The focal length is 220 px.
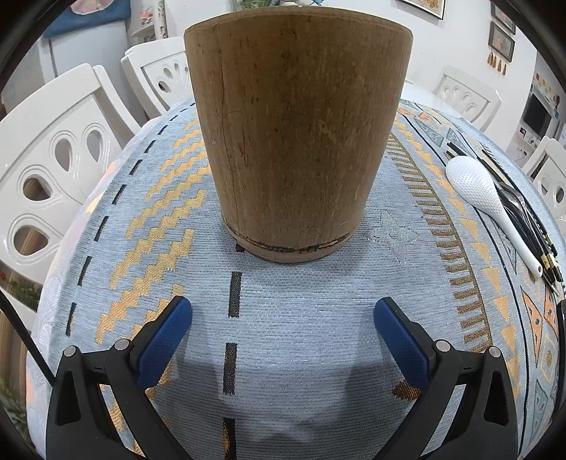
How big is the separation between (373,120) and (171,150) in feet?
0.697

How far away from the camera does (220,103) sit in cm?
6.0

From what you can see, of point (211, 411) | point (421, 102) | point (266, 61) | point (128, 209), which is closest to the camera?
point (266, 61)

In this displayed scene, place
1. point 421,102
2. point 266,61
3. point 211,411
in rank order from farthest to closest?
point 421,102, point 211,411, point 266,61

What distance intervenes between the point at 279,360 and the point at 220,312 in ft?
0.130

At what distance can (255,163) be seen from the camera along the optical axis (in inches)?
2.97

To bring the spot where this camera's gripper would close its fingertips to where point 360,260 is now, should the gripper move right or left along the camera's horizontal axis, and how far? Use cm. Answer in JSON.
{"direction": "right", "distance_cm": 4.9}

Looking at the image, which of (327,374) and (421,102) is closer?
(327,374)

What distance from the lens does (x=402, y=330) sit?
77 mm

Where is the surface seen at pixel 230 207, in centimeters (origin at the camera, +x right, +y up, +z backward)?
(-2.6, 1.4, -10.6)

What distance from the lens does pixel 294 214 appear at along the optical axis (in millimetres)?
94

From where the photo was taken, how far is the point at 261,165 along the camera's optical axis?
0.075m

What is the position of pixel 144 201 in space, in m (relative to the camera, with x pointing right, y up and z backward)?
(-0.117, 0.030, -0.158)

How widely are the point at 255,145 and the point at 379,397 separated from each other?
125mm

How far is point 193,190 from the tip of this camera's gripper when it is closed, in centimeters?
10.5

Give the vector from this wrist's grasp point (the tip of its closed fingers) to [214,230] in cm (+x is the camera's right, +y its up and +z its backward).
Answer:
(-4.4, 3.9, -0.9)

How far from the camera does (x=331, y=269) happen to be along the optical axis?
0.123m

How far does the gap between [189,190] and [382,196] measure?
0.515 feet

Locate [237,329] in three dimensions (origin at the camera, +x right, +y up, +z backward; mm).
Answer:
(-22, -47, -102)

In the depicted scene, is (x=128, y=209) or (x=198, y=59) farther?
(x=128, y=209)

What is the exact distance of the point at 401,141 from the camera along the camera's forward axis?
0.729 feet

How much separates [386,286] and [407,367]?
0.186 ft

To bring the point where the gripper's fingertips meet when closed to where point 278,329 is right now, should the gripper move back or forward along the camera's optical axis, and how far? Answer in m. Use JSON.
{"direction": "back", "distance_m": 0.028}

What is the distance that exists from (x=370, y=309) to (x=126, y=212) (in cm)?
19.4

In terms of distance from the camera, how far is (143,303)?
0.352 ft

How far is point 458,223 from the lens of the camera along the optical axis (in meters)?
0.146

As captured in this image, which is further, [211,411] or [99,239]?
[99,239]
